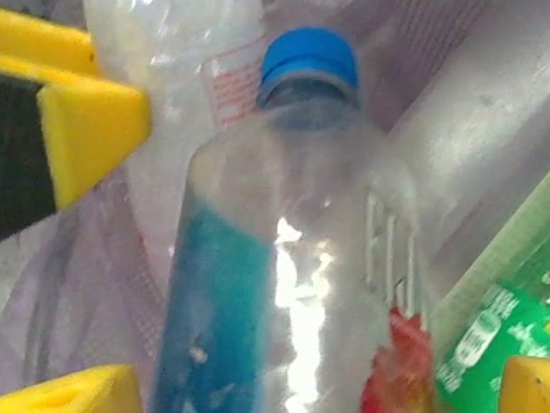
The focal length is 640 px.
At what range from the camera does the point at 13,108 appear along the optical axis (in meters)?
0.164

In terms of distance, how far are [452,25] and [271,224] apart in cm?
12.9

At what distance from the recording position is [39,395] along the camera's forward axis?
0.084 meters

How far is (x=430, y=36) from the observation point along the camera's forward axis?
0.712 ft

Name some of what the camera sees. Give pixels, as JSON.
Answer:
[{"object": "blue-capped clear bottle", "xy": [281, 297]}]

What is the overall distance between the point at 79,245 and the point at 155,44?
0.339ft

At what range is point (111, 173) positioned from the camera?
23.3 cm

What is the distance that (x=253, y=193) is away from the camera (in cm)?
12.5

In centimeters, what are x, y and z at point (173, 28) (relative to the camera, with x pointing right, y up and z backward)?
(-2.9, 5.2, -18.3)

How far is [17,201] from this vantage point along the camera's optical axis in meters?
0.174

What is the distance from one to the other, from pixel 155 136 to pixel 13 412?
0.129 meters

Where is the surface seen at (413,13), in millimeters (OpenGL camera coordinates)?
(48, 66, -212)

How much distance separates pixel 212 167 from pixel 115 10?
0.076 m

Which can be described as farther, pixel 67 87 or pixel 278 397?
pixel 67 87

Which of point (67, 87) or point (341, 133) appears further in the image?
point (67, 87)

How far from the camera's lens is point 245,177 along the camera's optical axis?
0.422 feet

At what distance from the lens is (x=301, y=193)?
124 millimetres

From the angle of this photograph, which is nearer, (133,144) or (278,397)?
(278,397)
